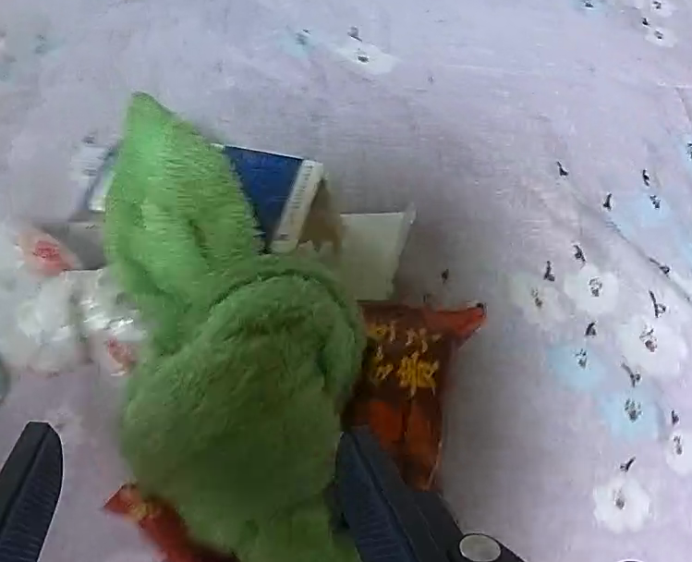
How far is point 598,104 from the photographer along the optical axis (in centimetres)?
22.5

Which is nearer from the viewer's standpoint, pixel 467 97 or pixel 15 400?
pixel 15 400

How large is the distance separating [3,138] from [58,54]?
0.193ft

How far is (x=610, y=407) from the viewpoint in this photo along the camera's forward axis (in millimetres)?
176

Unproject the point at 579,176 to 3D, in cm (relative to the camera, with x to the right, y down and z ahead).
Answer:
(9.5, -4.0, 21.1)

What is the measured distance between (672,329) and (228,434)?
0.162 metres

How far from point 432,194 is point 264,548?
0.457 feet

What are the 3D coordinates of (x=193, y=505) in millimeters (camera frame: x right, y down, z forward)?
(-34, 54, 124)

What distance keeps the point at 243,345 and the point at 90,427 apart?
0.096 metres

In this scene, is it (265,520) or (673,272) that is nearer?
(265,520)

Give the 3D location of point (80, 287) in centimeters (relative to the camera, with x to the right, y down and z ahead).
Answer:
(-8.5, 0.2, 16.8)

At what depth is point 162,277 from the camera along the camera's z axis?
153 millimetres

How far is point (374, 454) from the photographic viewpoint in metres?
0.106

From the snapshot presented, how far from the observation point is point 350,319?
0.145 m

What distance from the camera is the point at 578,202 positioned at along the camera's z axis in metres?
0.207

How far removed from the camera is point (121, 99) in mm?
243

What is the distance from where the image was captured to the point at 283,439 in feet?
0.407

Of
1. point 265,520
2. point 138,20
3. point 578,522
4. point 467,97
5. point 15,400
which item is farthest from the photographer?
point 138,20

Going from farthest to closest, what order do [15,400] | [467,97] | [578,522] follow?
[467,97]
[15,400]
[578,522]

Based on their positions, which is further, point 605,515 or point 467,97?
point 467,97

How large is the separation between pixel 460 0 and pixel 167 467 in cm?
24.6

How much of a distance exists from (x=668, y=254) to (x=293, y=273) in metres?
0.151

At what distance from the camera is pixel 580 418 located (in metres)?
0.176
